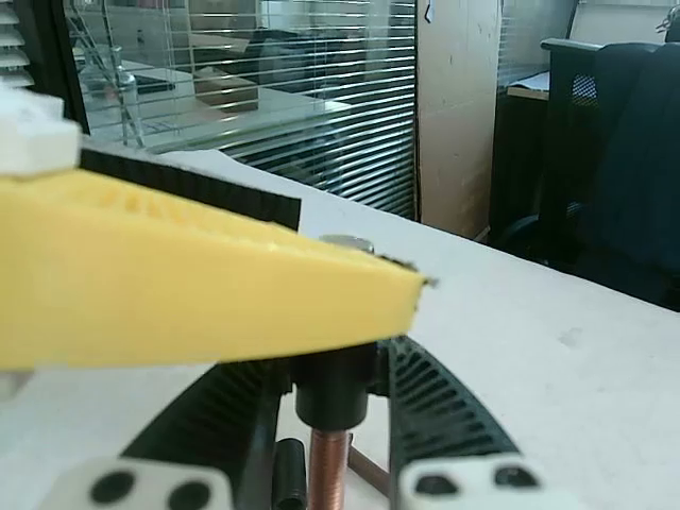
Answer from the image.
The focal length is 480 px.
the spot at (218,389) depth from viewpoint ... 4 inches
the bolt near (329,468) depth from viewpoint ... 5 inches
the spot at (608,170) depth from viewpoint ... 24 inches
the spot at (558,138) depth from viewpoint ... 29 inches
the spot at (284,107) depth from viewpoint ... 55 inches
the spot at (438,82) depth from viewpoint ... 71 inches
